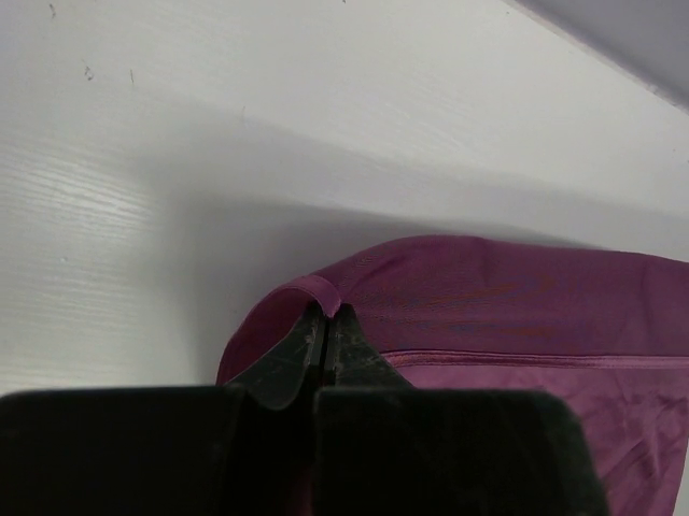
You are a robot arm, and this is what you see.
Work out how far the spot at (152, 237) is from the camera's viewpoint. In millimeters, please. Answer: ~221 millimeters.
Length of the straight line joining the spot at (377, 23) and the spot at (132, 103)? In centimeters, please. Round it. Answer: ~15 centimeters.
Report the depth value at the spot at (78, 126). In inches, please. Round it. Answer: ~8 inches.
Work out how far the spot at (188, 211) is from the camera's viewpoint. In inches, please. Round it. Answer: ~9 inches.
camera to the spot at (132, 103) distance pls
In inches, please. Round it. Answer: ~8 inches.
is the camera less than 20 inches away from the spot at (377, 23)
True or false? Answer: True.
